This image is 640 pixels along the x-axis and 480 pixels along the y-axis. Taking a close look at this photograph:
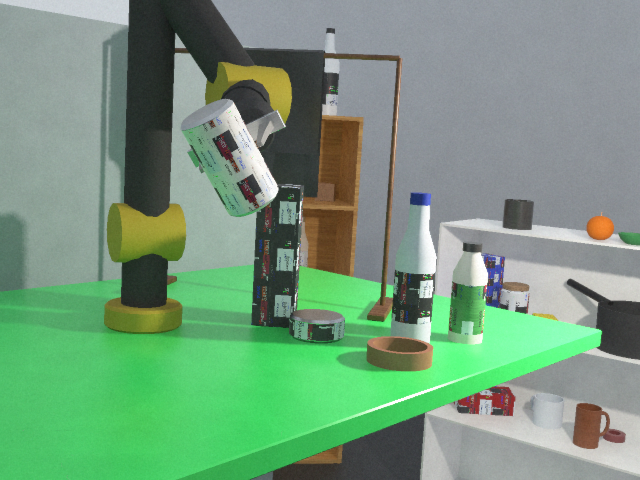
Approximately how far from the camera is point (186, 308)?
1.318 metres

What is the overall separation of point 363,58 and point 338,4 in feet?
14.160

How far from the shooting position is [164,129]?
113.0cm

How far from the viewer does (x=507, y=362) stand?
1.101 meters

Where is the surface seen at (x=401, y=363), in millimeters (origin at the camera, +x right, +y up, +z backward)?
(109, -165, -1025)

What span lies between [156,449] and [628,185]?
4138 mm

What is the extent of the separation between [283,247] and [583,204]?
3691 mm

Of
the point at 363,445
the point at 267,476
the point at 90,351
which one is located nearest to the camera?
the point at 90,351

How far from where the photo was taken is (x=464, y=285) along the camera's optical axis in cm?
117.9

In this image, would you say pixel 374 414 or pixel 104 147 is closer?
pixel 374 414

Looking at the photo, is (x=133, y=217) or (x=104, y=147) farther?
(x=104, y=147)

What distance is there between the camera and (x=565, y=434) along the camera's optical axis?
7.239 ft

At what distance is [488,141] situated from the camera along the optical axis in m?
4.841

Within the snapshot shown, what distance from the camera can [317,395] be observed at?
0.909 meters

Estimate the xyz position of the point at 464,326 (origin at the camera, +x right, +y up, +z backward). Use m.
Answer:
(0.224, -0.134, -1.185)

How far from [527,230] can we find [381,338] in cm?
120.0

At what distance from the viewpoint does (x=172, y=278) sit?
5.005 feet

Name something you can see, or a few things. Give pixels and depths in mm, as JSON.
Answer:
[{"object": "box", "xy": [277, 258], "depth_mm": 1209}]
